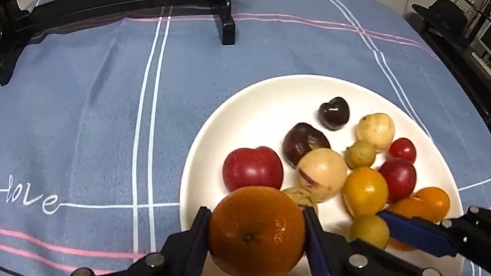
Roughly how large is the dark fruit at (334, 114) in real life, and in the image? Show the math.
True size ≈ 2.7 cm
Opposite edges: (328, 102), (341, 127)
Apparent size = √((341 - 328)² + (127 - 102)²) = 28 px
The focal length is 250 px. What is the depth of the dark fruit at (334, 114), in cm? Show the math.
Depth = focal length × true size / apparent size = 250 × 2.7 / 28 = 24.1 cm
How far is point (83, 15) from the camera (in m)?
0.265
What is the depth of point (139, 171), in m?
0.190
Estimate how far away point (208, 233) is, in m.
0.106
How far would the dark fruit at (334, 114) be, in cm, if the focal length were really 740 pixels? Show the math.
Depth = focal length × true size / apparent size = 740 × 2.7 / 28 = 71.4 cm
